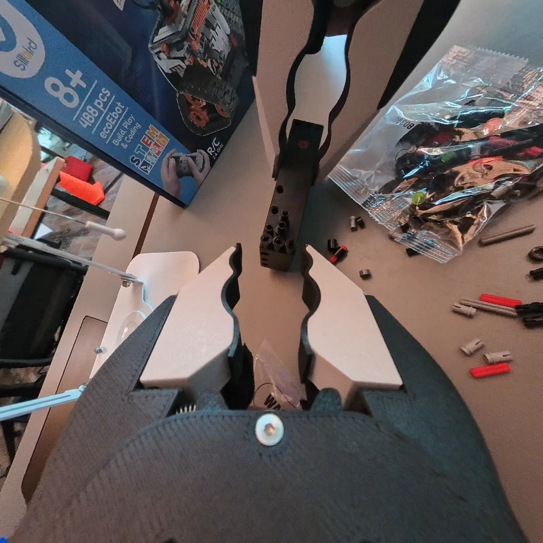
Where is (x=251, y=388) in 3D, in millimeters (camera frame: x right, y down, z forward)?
(-17, 96, 188)

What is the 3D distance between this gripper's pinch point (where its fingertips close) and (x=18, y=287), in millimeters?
1357

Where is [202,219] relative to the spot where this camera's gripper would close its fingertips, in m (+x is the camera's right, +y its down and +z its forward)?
(-0.089, -0.052, 0.144)

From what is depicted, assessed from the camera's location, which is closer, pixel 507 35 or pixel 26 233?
pixel 507 35

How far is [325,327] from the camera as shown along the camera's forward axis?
0.258 ft

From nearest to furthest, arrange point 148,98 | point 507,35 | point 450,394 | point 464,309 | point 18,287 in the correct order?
point 450,394 < point 464,309 < point 507,35 < point 148,98 < point 18,287

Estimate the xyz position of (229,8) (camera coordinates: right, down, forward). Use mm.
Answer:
(-44, -280, 243)

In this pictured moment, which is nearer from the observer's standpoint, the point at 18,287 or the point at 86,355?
the point at 86,355

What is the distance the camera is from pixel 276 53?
11.8 centimetres

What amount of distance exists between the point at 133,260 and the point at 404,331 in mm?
379

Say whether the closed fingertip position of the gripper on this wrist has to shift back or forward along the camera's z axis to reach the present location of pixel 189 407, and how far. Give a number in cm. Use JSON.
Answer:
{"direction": "back", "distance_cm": 8.6}

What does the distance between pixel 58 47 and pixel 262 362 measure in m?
0.297

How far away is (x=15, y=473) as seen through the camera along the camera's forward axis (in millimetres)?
353

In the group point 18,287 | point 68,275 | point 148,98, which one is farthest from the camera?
point 68,275

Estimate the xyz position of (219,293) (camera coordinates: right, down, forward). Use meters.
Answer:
(-0.021, 0.009, 0.094)

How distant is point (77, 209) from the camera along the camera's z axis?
10.156 ft

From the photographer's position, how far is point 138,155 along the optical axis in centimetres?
25.1

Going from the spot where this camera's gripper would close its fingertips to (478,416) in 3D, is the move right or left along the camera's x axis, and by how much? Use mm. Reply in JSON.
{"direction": "right", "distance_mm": 106}

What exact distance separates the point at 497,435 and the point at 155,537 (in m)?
0.155

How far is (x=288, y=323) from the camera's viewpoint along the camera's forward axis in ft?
0.619

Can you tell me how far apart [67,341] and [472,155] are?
1.908ft

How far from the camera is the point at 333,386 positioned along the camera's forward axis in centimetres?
6.6

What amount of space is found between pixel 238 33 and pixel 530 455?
42.0 centimetres

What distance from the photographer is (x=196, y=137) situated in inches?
11.23

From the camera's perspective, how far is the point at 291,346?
7.15 inches

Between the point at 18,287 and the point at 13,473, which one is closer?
the point at 13,473

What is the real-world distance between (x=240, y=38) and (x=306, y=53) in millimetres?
216
